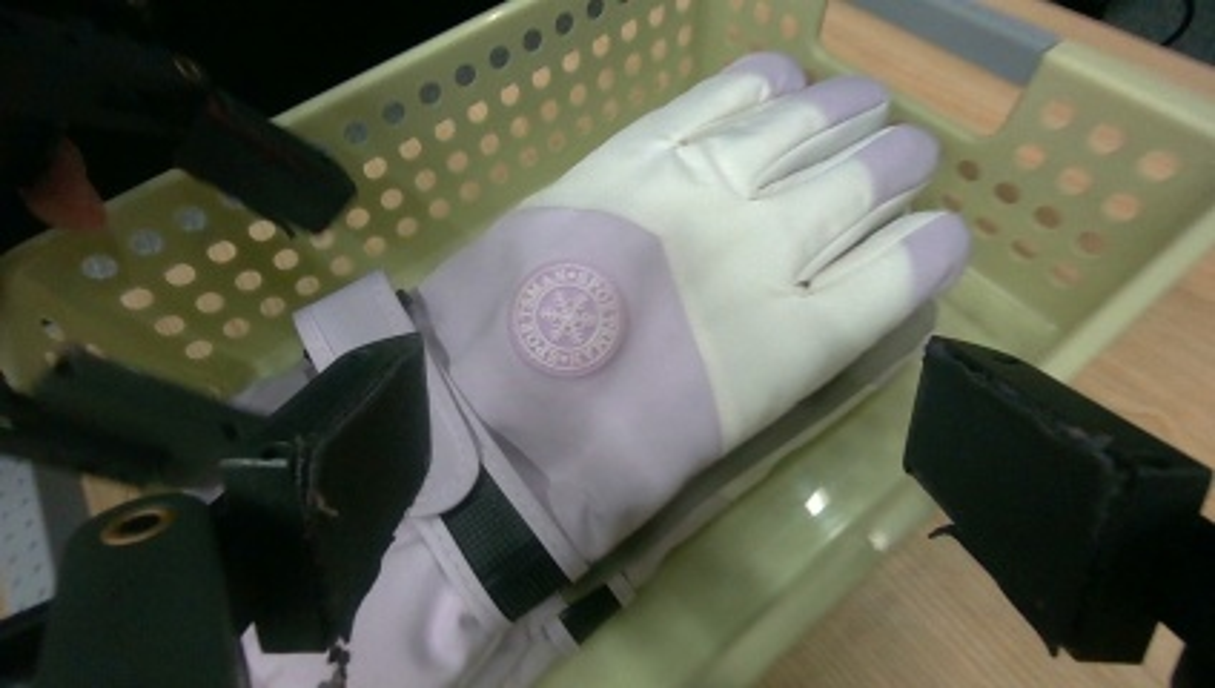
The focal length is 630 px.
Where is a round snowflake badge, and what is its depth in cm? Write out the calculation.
Pixel: (568, 319)
Edge pixels: (511, 318), (623, 318)
Span in the image = 623 - 511 = 112 px
Actual span ~ 2.8 cm
Depth = focal length * actual span / span in the image = 630 * 2.8 / 112 = 15.8 cm
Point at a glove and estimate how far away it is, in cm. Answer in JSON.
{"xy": [617, 316], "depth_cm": 15.8}
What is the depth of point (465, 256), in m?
0.176
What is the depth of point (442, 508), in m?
0.138
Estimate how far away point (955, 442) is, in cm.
8.4
